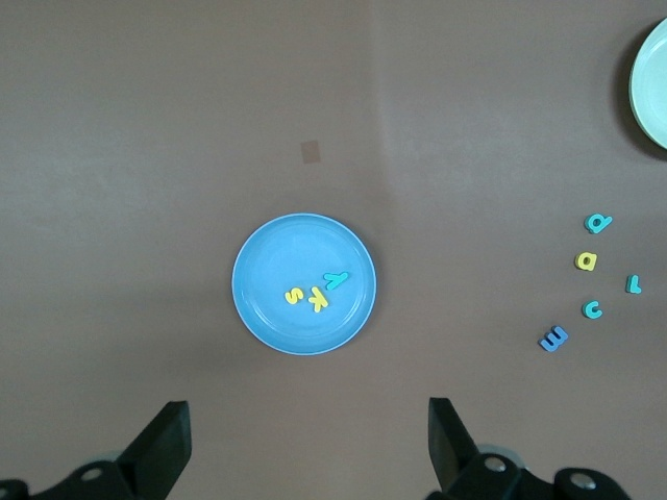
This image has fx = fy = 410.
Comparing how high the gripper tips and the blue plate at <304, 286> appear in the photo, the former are lower.
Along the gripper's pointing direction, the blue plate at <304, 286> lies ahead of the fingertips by 0.408 metres.
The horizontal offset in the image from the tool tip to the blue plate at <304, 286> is 0.036 metres left.
